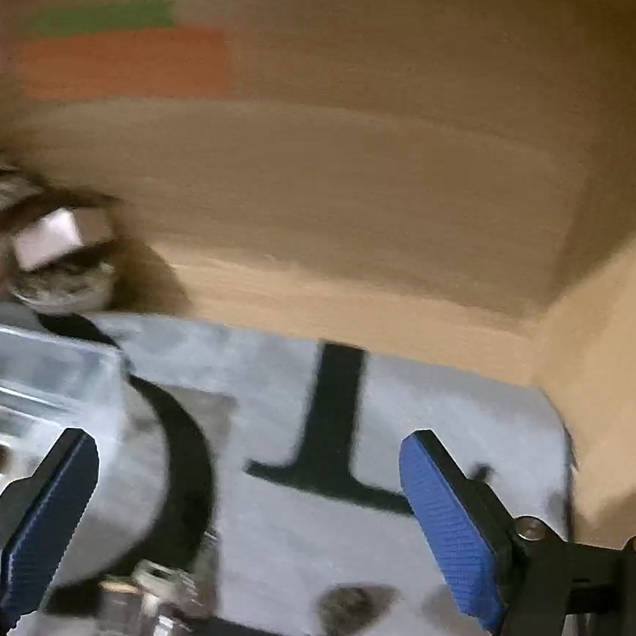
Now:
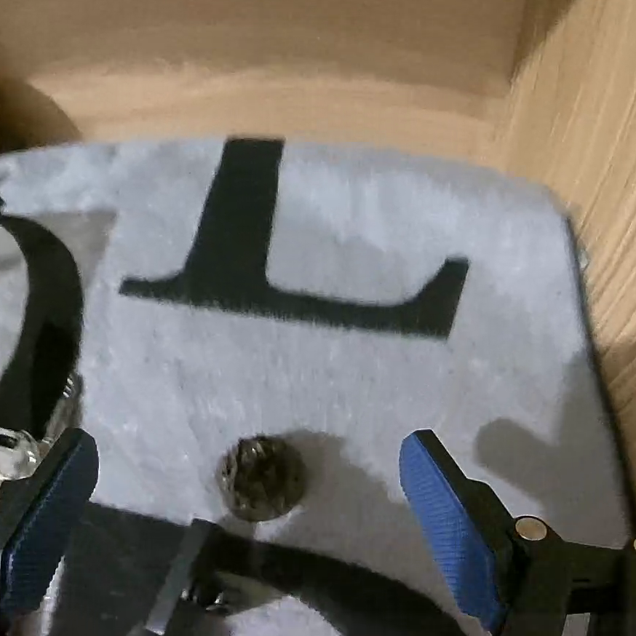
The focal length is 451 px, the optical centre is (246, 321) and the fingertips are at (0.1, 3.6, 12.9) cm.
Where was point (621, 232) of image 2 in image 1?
[605, 455]
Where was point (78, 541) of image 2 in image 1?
out of view
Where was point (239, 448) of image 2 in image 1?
[332, 591]
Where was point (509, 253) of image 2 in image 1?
[523, 465]
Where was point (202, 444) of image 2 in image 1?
[308, 588]
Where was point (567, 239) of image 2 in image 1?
[566, 454]
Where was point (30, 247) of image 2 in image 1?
[163, 415]
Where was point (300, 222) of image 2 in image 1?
[378, 427]
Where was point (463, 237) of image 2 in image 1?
[493, 450]
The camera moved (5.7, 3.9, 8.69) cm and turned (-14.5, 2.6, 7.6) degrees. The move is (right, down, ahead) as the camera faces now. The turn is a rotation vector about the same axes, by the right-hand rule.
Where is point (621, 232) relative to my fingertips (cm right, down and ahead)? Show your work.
Match in image 1: (605, 455)
Lens distortion: too large to triangulate
Depth ≈ 15.8 cm
Right of the camera ≈ 18.2 cm
Down from the camera ≈ -4.3 cm
From the fingertips = (right, down, depth) − fingertips = (18.2, -4.3, 15.8) − (0.1, 3.6, 12.9) = (18.1, -7.9, 2.9) cm
Between the fingers? no
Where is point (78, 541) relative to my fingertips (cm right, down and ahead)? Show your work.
Match in image 1: out of view, so can't triangulate
Depth ≈ 14.3 cm
Right of the camera ≈ -6.2 cm
Down from the camera ≈ 8.1 cm
From the fingertips = (right, down, depth) − fingertips = (-6.2, 8.1, 14.3) − (0.1, 3.6, 12.9) = (-6.3, 4.5, 1.4) cm
Between the fingers? no
